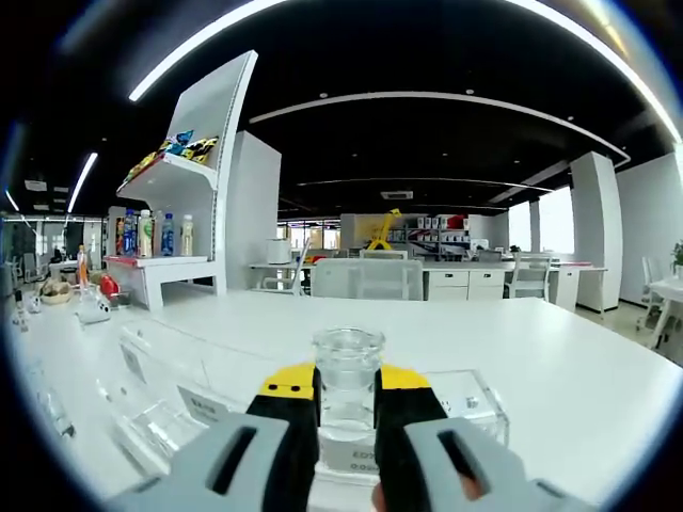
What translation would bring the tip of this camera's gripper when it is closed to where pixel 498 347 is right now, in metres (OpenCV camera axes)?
(0.294, 0.132, 0.234)

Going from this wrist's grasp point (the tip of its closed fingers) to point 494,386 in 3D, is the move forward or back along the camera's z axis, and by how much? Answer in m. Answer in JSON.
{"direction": "forward", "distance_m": 0.112}

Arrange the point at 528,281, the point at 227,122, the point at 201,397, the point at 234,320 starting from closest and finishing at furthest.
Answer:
1. the point at 201,397
2. the point at 234,320
3. the point at 227,122
4. the point at 528,281

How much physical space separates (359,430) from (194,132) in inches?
53.83

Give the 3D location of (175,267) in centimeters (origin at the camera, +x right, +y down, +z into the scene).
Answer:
(-61.8, 3.8, 61.7)

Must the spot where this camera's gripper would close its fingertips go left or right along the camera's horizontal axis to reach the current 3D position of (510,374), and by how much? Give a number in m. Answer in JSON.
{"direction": "right", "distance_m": 0.247}

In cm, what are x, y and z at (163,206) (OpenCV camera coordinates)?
(-96.5, -25.8, 84.2)

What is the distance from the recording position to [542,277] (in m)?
1.674

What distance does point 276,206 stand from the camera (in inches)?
133.46

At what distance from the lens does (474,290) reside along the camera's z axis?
6.287 feet

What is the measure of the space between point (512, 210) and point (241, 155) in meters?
6.126

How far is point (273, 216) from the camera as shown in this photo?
330.5 centimetres

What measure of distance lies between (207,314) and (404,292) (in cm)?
71.9

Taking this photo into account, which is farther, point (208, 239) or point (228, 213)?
point (228, 213)

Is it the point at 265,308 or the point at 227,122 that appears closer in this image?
the point at 265,308

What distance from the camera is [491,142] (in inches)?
111.22

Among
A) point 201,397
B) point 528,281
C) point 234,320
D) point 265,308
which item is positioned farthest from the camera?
point 528,281

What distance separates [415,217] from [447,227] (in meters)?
0.900

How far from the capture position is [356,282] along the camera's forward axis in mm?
916

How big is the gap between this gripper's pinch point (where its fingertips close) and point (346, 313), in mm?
556

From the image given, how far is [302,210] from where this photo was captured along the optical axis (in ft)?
18.001

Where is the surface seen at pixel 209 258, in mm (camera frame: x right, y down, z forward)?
(-586, 10, 805)

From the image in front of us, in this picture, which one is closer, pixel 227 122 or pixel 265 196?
pixel 227 122

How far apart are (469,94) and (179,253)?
300.3 cm

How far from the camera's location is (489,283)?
187.7 centimetres

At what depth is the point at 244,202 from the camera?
2.641m

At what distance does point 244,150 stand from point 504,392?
3.285 metres
